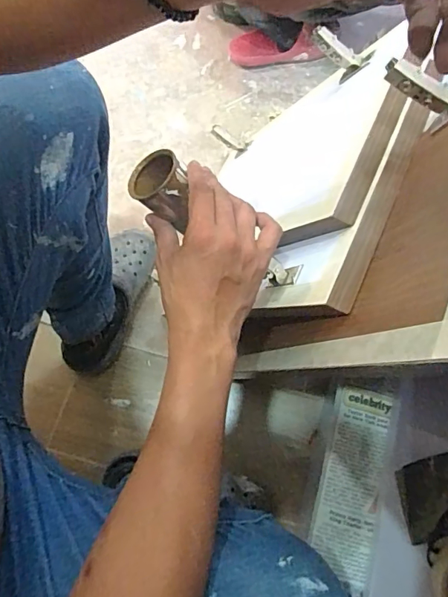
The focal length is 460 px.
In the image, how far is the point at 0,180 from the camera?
449 mm

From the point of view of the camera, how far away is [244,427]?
0.835m

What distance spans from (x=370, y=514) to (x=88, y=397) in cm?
54.9

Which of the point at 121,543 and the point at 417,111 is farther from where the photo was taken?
the point at 417,111

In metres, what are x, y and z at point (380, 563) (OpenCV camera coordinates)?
(0.155, 0.257, 0.460)

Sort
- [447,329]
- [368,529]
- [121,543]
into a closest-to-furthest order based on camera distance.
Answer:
1. [447,329]
2. [121,543]
3. [368,529]

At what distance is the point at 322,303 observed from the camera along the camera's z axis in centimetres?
38.7

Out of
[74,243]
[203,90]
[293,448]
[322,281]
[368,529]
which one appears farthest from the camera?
[203,90]

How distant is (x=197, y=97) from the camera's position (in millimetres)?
1015

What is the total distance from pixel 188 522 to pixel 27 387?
0.616 meters

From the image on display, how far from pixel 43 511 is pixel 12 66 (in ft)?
1.188

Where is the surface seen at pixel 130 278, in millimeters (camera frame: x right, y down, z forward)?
(-162, -40, 847)

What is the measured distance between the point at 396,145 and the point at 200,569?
1.267 ft

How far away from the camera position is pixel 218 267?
1.224 feet

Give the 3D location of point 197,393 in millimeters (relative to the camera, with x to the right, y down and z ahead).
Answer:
(-18, 71, 367)

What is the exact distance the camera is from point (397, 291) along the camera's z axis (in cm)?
32.3

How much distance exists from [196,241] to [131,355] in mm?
546

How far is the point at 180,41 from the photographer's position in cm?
107.6

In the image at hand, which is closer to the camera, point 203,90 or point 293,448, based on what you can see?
point 293,448

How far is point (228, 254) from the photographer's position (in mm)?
375

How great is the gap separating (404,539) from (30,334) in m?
0.448

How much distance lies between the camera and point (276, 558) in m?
0.370

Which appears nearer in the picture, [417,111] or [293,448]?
[417,111]
